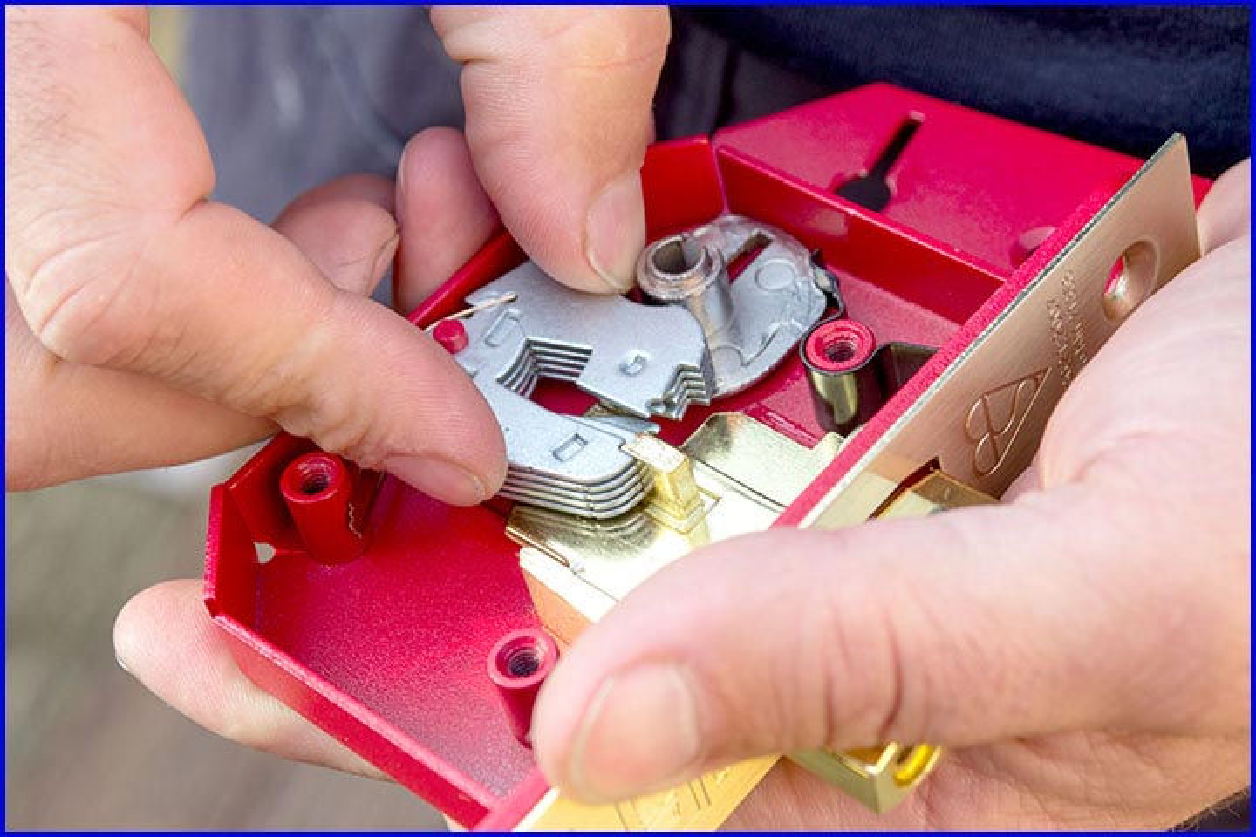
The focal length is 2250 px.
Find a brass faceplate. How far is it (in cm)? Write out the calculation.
Pixel: (885, 482)
Endpoints: (524, 822), (1194, 204)
Size in the image = √((1194 − 524)² + (822 − 204)²) = 911 px
Physical size ≈ 11.9 cm
Distance = focal length × physical size ÷ size in the image = 2250 × 11.9 ÷ 911 = 29.4 cm
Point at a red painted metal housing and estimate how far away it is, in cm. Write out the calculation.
Pixel: (464, 567)
Endpoints: (276, 693), (1030, 128)
Size in the image = √((1030 − 276)² + (693 − 128)²) = 942 px
Physical size ≈ 13.2 cm
Distance = focal length × physical size ÷ size in the image = 2250 × 13.2 ÷ 942 = 31.5 cm
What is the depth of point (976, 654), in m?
0.248
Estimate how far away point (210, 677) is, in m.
0.330
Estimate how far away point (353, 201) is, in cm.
35.4
